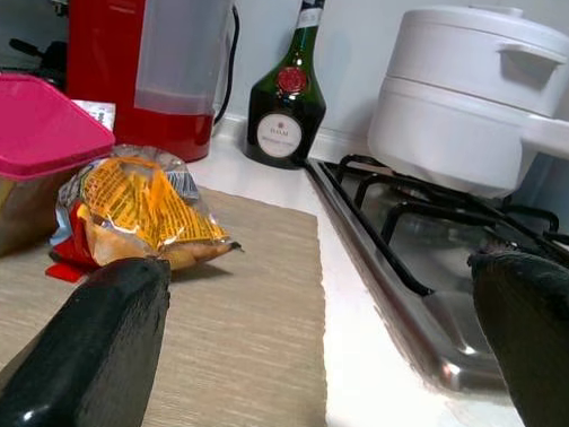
The spot at (123, 334) has a depth from the camera of 7cm.
Of the spot at (478, 186) and the spot at (199, 281), the one sitting further away is the spot at (478, 186).
As for the spot at (236, 144) and the spot at (399, 355), the farther away is the spot at (236, 144).
The spot at (462, 33) is at a depth of 45cm.
From the viewpoint of this photo, the spot at (339, 212) is 43cm away.
